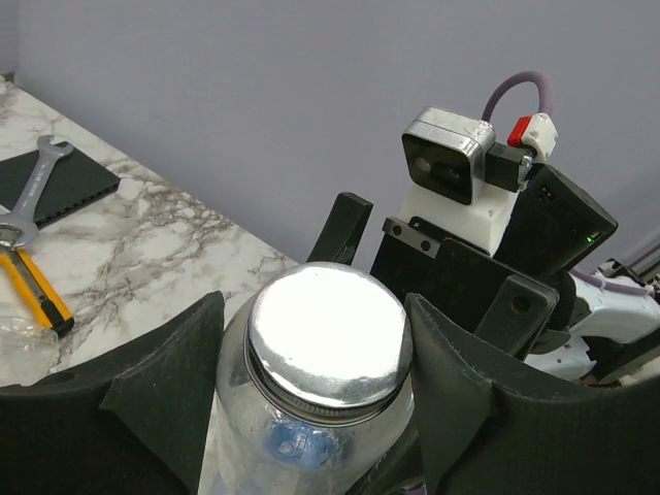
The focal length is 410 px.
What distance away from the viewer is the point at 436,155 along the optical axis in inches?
7.83

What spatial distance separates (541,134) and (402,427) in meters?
0.152

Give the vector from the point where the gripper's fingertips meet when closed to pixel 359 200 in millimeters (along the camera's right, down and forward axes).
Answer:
(22, -49, 84)

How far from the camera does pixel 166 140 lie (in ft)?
2.339

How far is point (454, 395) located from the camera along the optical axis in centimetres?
8.6

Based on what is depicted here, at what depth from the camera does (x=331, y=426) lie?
0.397ft

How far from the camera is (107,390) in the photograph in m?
0.069

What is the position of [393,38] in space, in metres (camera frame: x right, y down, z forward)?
(0.083, -0.295, 0.554)

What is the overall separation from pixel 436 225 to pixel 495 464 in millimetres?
171

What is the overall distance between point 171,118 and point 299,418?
0.688 meters

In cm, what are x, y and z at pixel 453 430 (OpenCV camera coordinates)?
(2.6, 3.8, 8.6)

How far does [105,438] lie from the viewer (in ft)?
0.222

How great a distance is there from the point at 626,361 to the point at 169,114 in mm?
753

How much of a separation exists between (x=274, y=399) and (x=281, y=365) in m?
0.011

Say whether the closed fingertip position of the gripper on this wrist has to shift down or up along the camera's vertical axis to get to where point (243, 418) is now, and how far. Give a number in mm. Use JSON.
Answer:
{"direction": "down", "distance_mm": 34}

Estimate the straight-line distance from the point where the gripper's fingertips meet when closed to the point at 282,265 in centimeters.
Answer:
57.5

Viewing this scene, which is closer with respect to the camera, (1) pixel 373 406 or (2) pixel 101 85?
(1) pixel 373 406

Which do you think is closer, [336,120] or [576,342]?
[576,342]

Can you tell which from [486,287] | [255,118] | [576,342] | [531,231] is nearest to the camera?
[486,287]

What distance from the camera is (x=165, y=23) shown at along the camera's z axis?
0.609m

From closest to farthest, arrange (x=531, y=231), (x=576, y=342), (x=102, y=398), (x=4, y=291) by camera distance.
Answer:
1. (x=102, y=398)
2. (x=531, y=231)
3. (x=4, y=291)
4. (x=576, y=342)

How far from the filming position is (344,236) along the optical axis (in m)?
0.229

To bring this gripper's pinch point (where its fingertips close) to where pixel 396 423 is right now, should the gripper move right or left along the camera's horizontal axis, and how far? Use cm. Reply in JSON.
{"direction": "right", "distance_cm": 2.8}

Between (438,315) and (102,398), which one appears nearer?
(102,398)

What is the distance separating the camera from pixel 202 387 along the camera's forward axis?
0.117 meters

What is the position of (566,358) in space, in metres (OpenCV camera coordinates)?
(0.277, 0.126, 0.475)

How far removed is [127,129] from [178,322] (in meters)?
0.727
